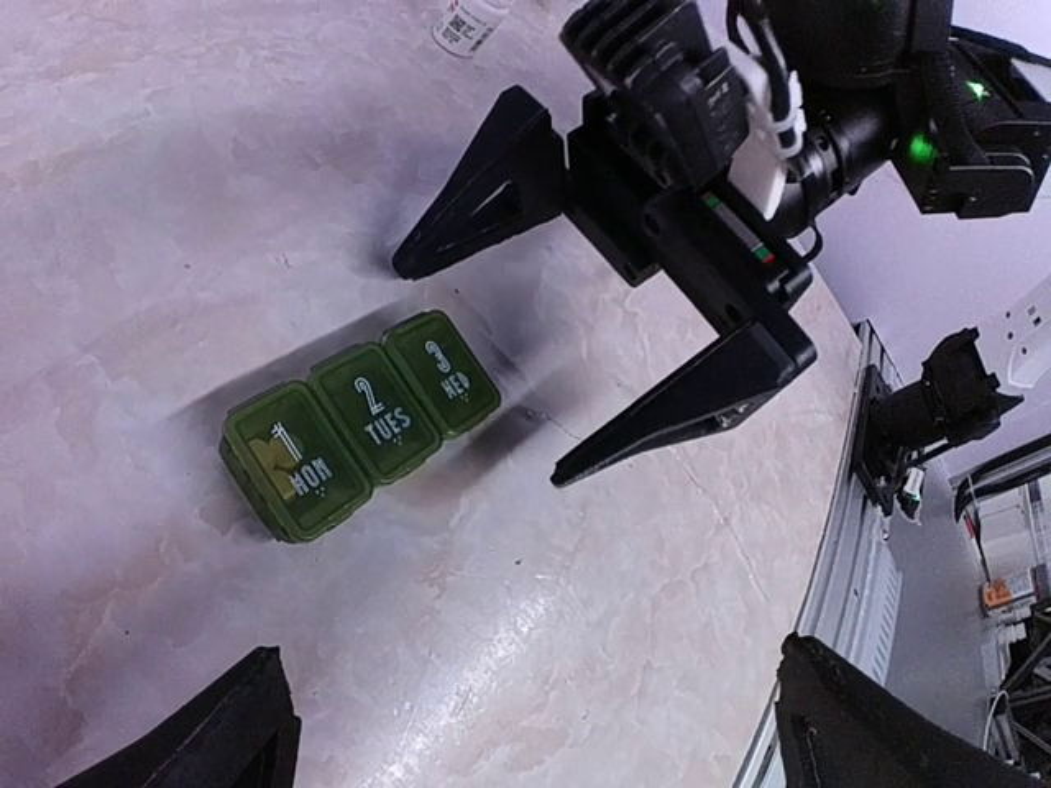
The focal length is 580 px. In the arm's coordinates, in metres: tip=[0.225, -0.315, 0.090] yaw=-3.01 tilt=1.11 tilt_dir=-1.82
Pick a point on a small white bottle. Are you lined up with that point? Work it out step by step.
Small white bottle: at (468, 23)
Spot straight below the gripper: (365, 683)
Offset right in the picture ≈ -0.003 m
Offset up in the picture ≈ 0.339 m
Picture right, in the arm's axes = (cos(yaw), sin(yaw)) = (cos(-3.01), sin(-3.01)) = (-0.991, -0.131)
Picture up, in the arm's axes = (-sin(yaw), cos(yaw)) = (0.131, -0.991)
Move = offset right · picture right + offset up · picture up = -0.003 · (-0.991, -0.131) + 0.339 · (0.131, -0.991) = (0.047, -0.336) m
Target = tip + move = (0.225, -0.315) + (0.047, -0.336) = (0.272, -0.651) m
Length of the move = √(0.047² + (-0.336)²) = 0.339 m
Lined up (within 0.02 m)? 0.339 ≥ 0.02, so no
